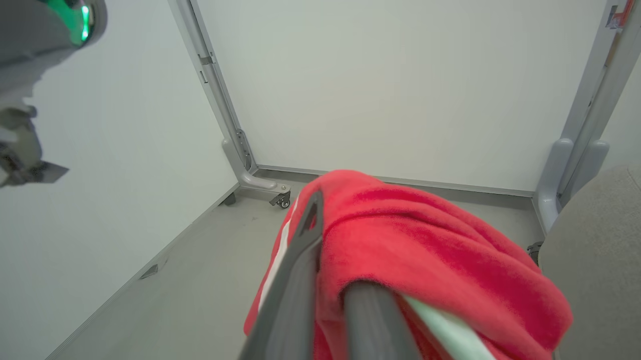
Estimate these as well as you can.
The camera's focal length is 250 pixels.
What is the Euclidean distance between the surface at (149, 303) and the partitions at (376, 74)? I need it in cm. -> 83 centimeters
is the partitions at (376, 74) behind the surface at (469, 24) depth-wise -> yes
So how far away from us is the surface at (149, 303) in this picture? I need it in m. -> 0.62 meters
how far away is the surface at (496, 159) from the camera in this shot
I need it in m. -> 0.62 meters
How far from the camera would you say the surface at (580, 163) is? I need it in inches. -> 21 inches
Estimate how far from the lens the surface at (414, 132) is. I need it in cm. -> 67 centimeters
